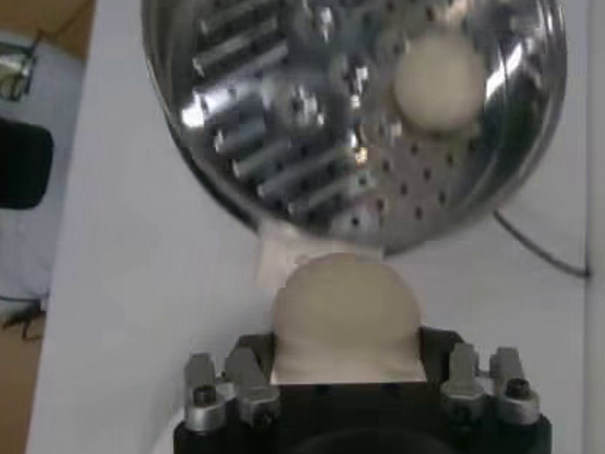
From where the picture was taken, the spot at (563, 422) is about 52.6 centimeters away.
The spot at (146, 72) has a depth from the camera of 53.4 centimeters.
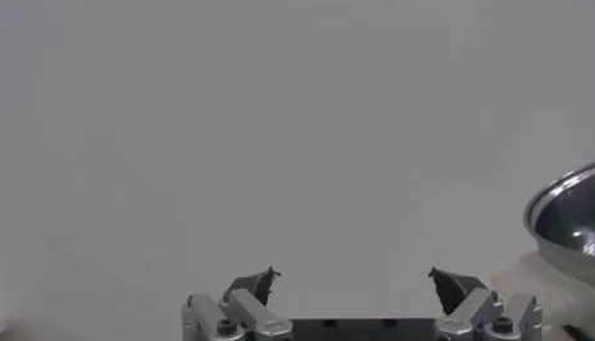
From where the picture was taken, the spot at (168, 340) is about 63.0 centimeters away.
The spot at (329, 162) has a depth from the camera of 58.8 centimeters.
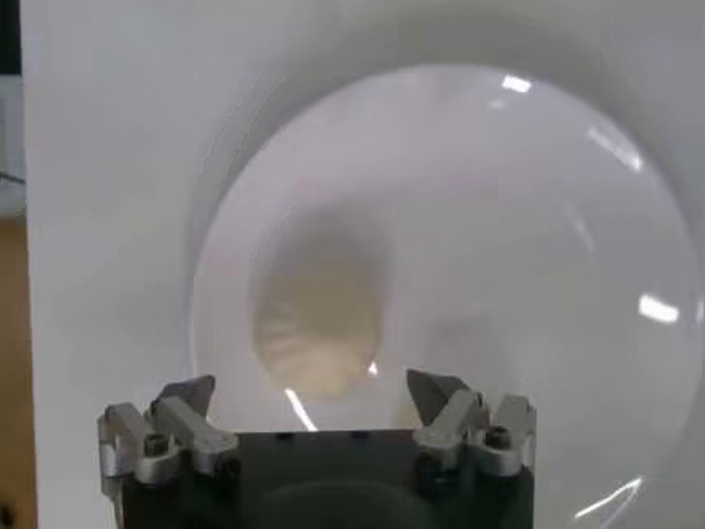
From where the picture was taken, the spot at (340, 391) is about 34.3 centimeters away.
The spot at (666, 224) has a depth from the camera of 34.3 centimeters.
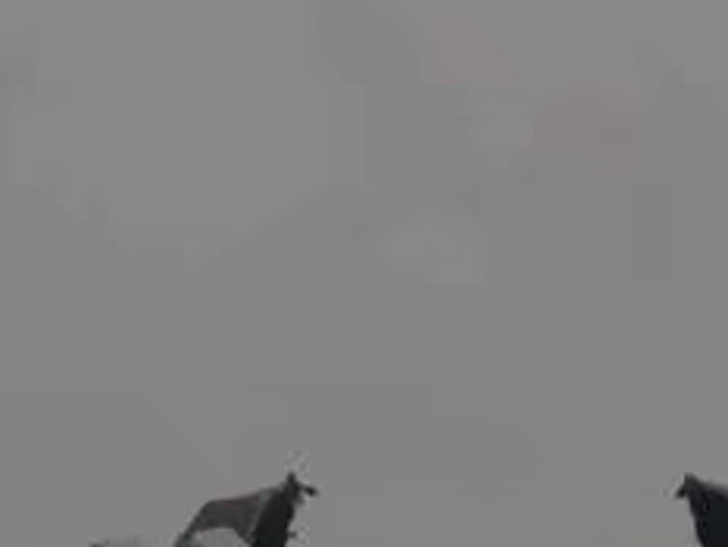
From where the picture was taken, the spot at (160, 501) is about 63.3 centimeters away.
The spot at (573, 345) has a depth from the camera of 59.2 centimeters.
